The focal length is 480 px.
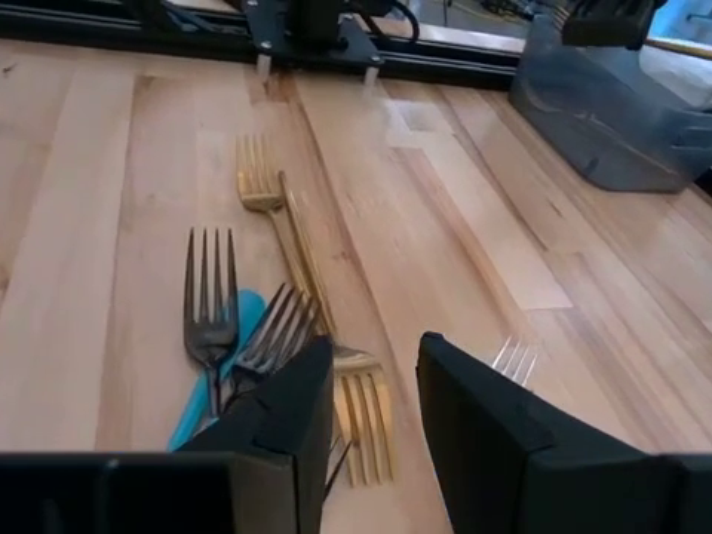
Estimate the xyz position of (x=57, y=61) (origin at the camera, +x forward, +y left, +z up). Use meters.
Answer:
(0.373, 0.239, 0.164)

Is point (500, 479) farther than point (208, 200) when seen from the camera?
No

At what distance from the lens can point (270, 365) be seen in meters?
0.222

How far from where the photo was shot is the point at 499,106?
514 millimetres

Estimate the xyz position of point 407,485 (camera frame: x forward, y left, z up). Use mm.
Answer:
(203, -21, -92)

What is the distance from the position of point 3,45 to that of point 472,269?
0.405 metres

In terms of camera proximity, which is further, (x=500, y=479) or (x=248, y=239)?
(x=248, y=239)

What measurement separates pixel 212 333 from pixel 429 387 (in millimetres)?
154

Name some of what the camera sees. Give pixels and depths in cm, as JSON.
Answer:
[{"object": "teal-blue handle", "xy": [190, 414], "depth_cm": 19.5}, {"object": "gold fork", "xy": [267, 193], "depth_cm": 31.1}]

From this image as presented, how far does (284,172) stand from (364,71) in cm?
19.7

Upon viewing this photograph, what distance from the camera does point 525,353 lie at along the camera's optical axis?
10.74 inches

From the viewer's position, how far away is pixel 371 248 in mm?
305

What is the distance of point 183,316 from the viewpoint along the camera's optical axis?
9.21 inches

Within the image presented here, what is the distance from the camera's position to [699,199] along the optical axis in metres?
0.468

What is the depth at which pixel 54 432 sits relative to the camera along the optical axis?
18.2 centimetres

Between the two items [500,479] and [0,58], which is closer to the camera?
[500,479]

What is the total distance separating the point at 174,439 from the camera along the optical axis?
0.615 feet

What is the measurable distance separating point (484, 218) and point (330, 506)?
0.780 ft
